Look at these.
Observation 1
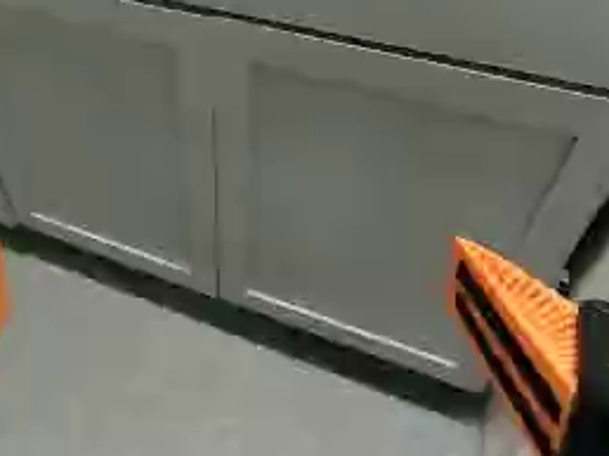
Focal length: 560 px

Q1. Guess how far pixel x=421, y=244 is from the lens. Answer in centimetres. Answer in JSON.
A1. {"estimate_cm": 77.2}

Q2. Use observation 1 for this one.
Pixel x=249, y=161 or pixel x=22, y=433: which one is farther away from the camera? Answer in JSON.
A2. {"estimate": "pixel x=22, y=433"}

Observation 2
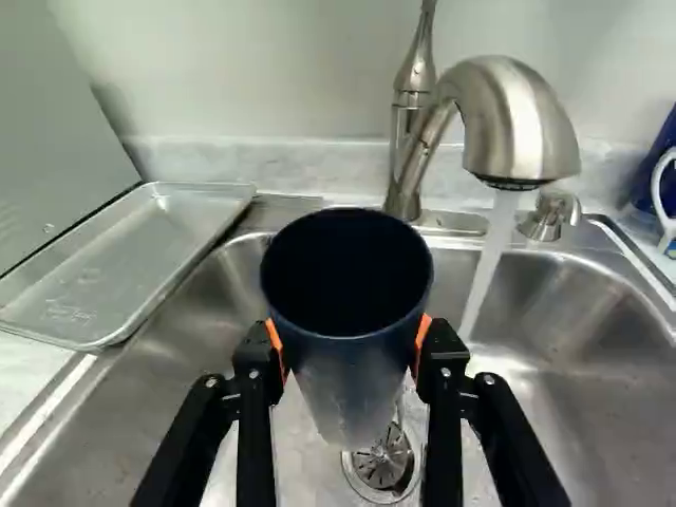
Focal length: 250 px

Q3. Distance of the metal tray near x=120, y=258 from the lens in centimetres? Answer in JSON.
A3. {"estimate_cm": 35.1}

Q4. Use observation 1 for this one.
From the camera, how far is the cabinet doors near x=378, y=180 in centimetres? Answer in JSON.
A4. {"estimate_cm": 71.4}

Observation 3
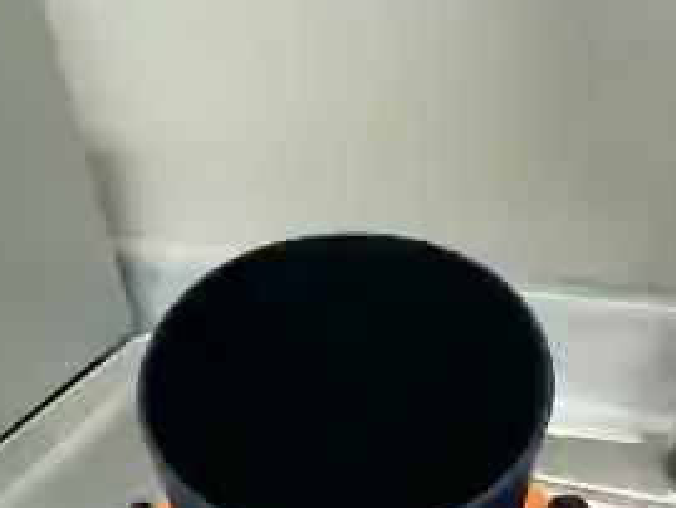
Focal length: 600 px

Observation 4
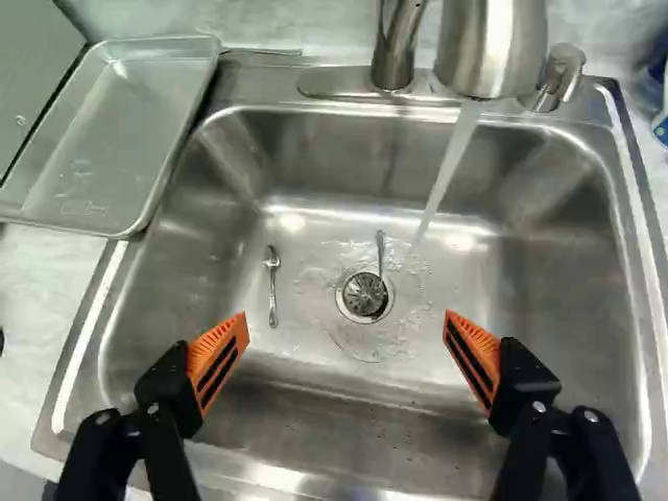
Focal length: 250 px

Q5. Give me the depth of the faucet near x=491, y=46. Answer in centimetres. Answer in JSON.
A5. {"estimate_cm": 10.9}

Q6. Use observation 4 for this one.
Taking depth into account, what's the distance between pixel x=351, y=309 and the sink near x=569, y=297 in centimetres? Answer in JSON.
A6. {"estimate_cm": 32.0}

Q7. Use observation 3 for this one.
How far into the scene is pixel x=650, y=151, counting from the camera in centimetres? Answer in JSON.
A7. {"estimate_cm": 42.0}

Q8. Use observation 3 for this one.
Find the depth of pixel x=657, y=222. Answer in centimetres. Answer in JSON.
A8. {"estimate_cm": 43.4}

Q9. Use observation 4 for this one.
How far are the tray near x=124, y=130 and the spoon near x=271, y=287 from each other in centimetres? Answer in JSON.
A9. {"estimate_cm": 32.7}

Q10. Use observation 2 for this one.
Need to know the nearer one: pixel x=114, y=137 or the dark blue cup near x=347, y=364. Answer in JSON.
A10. {"estimate": "dark blue cup near x=347, y=364"}

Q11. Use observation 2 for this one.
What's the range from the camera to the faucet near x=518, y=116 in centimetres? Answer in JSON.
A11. {"estimate_cm": 11.7}

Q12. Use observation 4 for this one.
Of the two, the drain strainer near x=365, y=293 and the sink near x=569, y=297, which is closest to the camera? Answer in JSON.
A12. {"estimate": "sink"}

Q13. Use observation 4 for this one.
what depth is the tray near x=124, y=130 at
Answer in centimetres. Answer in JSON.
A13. {"estimate_cm": 34.8}

